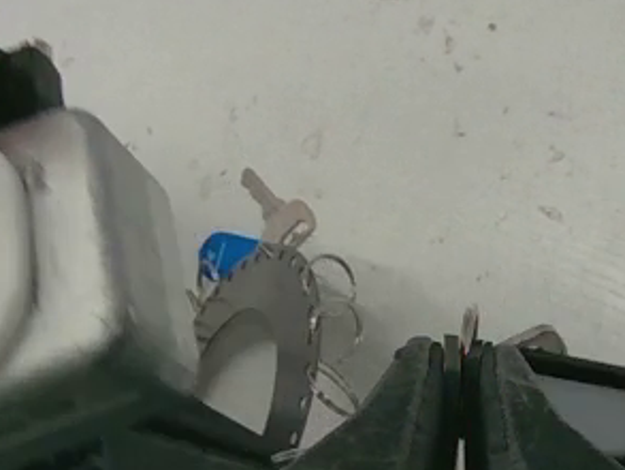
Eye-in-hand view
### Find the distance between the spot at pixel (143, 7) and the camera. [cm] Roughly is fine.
Roughly 52 cm from the viewpoint.

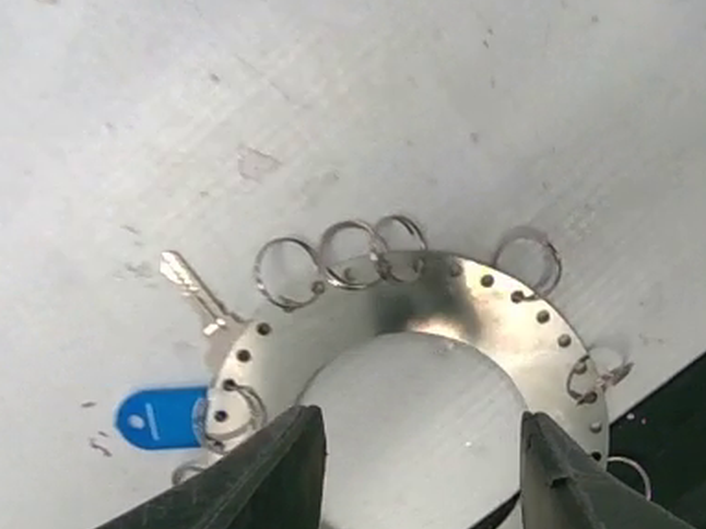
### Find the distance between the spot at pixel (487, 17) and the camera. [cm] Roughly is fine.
Roughly 25 cm from the viewpoint.

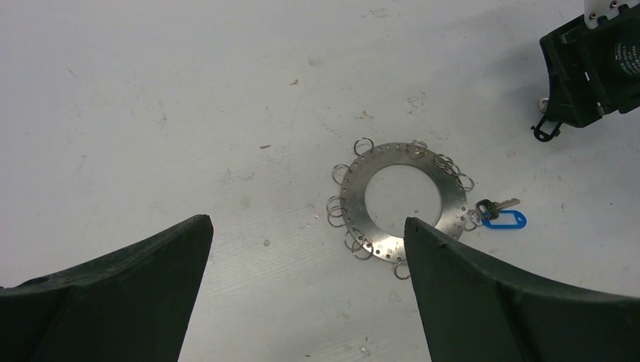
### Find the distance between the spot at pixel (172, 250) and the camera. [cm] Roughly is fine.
Roughly 11 cm from the viewpoint.

